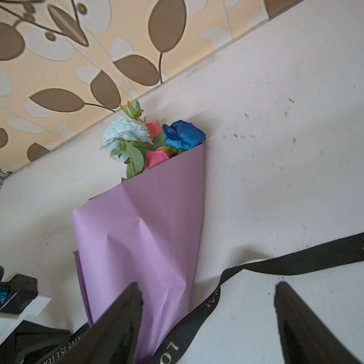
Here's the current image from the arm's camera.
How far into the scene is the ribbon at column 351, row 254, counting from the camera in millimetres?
215
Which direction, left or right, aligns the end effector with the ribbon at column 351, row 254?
right
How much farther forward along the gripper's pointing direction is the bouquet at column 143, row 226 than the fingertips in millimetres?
127
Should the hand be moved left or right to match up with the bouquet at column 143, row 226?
left
